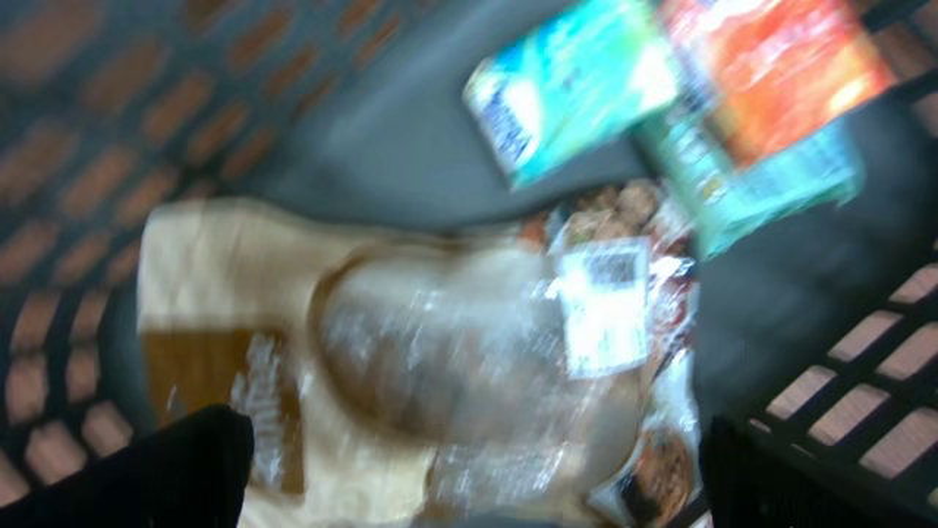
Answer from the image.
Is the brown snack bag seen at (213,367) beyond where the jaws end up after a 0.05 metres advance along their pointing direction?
Yes
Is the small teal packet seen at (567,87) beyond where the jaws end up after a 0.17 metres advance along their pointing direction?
No
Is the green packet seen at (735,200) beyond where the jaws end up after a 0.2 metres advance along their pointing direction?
No
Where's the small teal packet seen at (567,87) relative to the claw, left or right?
Right
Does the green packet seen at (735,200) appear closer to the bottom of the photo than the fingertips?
No
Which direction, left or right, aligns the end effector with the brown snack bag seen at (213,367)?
Left
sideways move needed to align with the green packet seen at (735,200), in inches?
Right 4 inches
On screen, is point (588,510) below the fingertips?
Yes
